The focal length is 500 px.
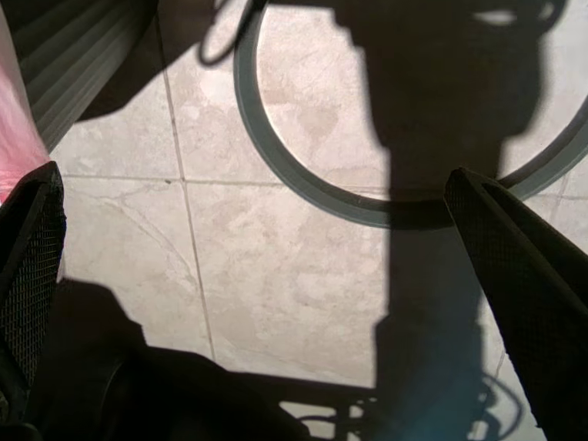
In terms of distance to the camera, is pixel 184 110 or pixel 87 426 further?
pixel 87 426

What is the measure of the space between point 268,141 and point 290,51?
73 millimetres

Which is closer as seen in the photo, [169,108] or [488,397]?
[169,108]

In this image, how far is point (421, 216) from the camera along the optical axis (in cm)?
43.1

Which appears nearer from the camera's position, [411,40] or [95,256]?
[411,40]

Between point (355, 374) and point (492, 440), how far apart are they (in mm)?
186

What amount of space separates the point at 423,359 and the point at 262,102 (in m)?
0.330

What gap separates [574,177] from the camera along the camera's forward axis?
1.327 ft

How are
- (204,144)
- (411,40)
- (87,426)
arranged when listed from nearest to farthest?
(411,40) < (204,144) < (87,426)

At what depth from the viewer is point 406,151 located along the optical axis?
0.407 meters

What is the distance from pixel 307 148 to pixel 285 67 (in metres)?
0.071

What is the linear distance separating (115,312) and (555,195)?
45.9cm

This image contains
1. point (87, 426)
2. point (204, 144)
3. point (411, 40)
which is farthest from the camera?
point (87, 426)

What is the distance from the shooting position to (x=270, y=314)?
54.1 centimetres

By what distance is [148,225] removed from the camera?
1.582 feet

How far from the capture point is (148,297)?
0.546 m

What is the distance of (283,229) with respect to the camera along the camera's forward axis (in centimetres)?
46.8

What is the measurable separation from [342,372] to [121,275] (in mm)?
273

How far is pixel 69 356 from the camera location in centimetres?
58.9

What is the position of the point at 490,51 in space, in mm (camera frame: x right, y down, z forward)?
(131, -115, 352)

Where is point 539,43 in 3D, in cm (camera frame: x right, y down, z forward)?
(15.8, -11.6, 34.5)

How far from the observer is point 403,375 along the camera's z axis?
1.883 feet

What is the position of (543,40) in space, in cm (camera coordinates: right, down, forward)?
(16.1, -11.8, 34.3)
